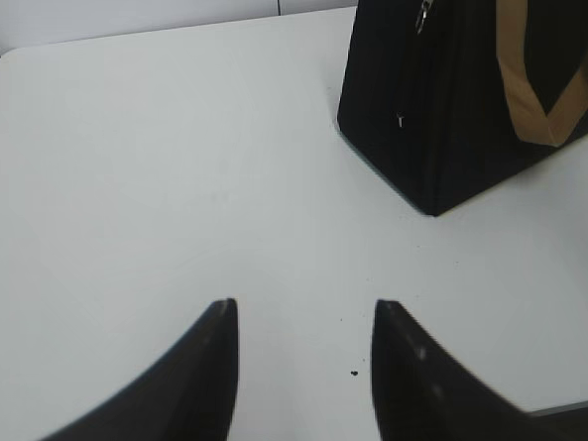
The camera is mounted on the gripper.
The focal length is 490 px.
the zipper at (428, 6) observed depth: 317 millimeters
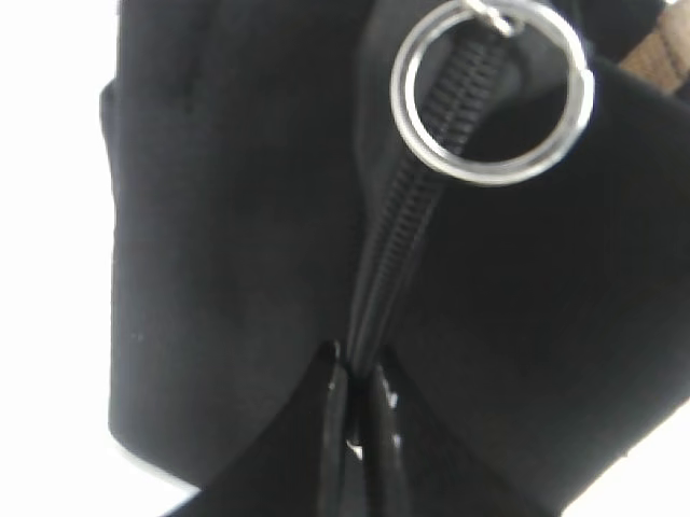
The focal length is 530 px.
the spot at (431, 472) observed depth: 71 millimeters
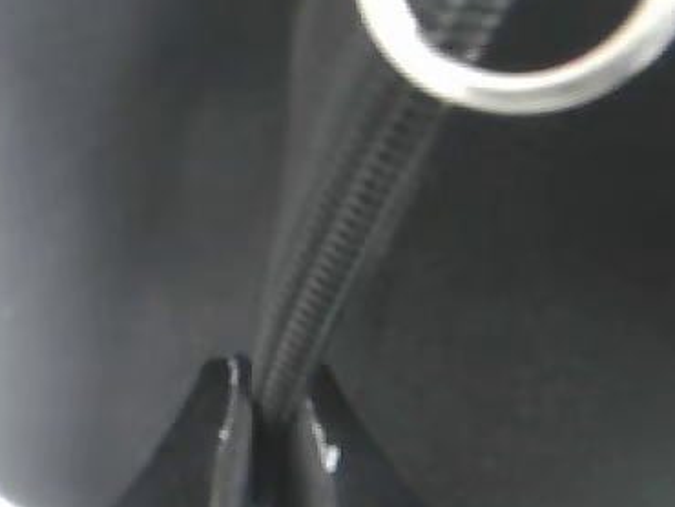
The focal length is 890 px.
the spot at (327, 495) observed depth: 86 millimeters
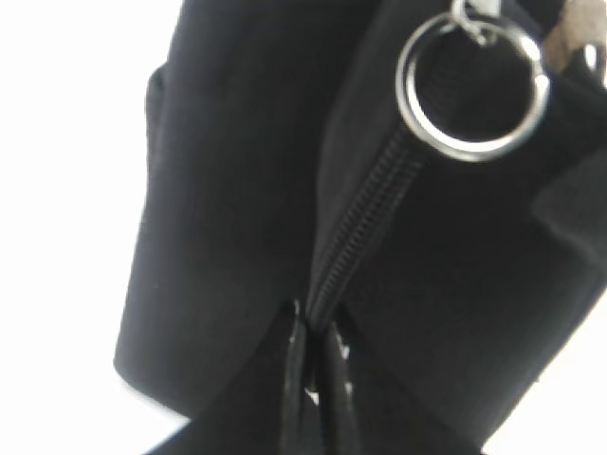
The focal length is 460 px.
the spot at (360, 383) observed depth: 80 millimeters
